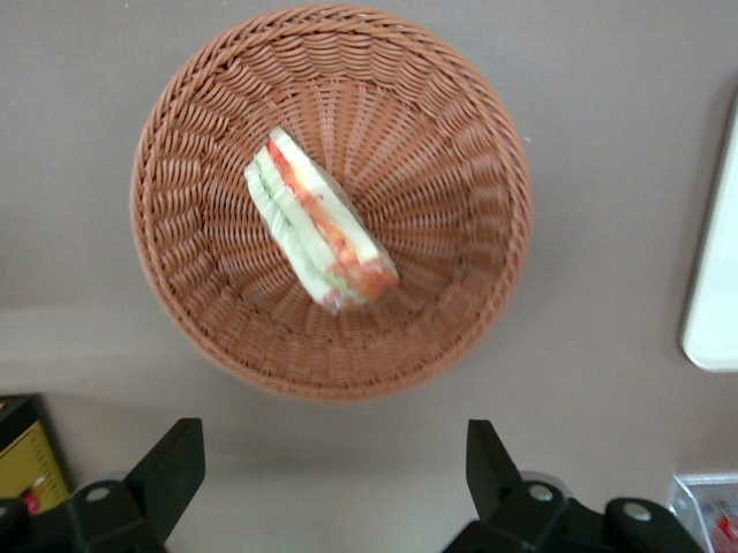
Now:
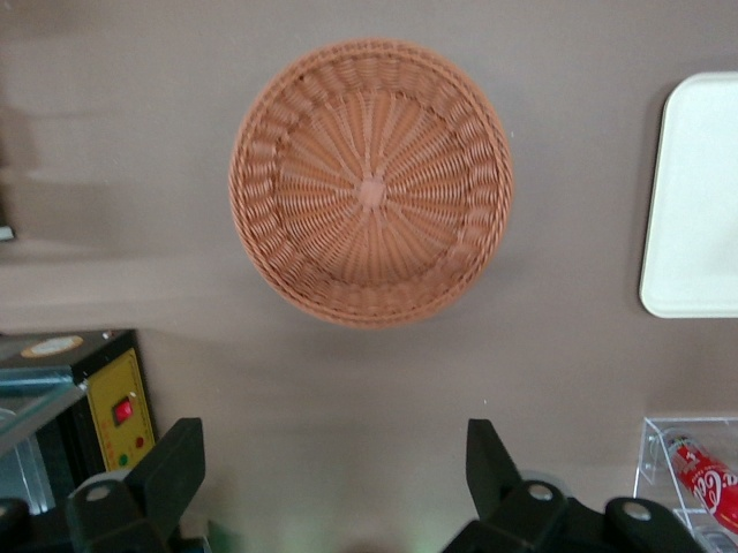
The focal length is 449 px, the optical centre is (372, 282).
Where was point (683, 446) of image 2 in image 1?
[723, 516]
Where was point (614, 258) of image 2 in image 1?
[652, 297]
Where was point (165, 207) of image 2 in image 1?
[56, 242]
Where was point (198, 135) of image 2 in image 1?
[90, 143]
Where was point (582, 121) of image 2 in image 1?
[624, 120]
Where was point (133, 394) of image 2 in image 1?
[40, 480]
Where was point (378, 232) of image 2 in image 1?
hidden
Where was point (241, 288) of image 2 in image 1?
[171, 342]
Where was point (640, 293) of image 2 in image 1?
[682, 338]
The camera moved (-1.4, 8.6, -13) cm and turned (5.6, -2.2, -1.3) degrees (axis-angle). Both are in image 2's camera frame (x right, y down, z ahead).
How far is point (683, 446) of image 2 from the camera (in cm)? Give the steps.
Match in image 1: (723, 516)
Lens distortion: small
Corrected for the turn = (723, 516) rotated by (-5.6, 2.2, 1.3) degrees = (768, 593)
Shift in y = 593 - 446 = 147 px
Pixels from centre = 593 - 282 = 311 px
Depth = (focal length * move down - pixels from centre * move ahead) / shift = (449 * 8.6 - 311 * (-13)) / 147 = (3861.4 - (-4043)) / 147 = 7904.4 / 147 = 53.8 cm
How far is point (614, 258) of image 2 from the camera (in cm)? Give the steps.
Match in image 1: (652, 297)
Lens distortion: small
Corrected for the turn = (652, 297) rotated by (-5.6, 2.2, 1.3) degrees = (678, 349)
Shift in y = 349 - 258 = 91 px
Pixels from centre = 349 - 282 = 67 px
Depth = (focal length * move down - pixels from centre * move ahead) / shift = (449 * 8.6 - 67 * (-13)) / 91 = (3861.4 - (-871)) / 91 = 4732.4 / 91 = 52.0 cm
